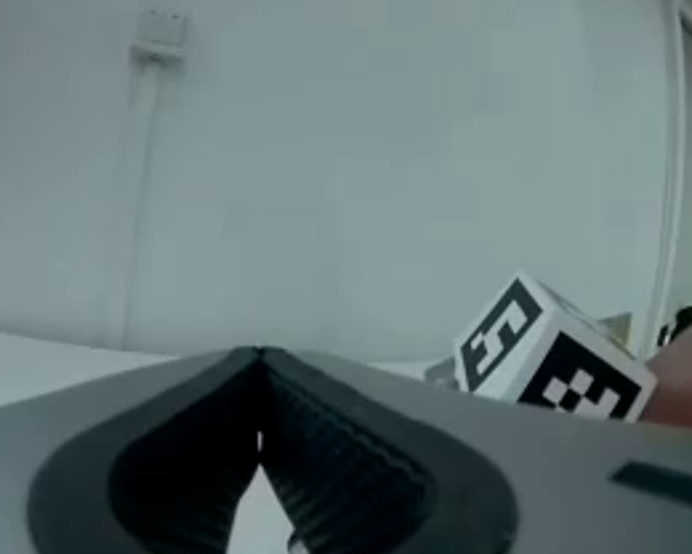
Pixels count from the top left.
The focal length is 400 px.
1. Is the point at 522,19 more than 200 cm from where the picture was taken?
nope
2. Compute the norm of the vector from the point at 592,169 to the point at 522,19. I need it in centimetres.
I'd say 49.0 cm.
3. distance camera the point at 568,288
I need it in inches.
The depth is 45.5 in.
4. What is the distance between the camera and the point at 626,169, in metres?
1.216 m.
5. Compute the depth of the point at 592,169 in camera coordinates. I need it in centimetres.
About 110.3 cm from the camera.
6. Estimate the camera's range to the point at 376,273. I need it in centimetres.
The point at 376,273 sits about 80.5 cm away.
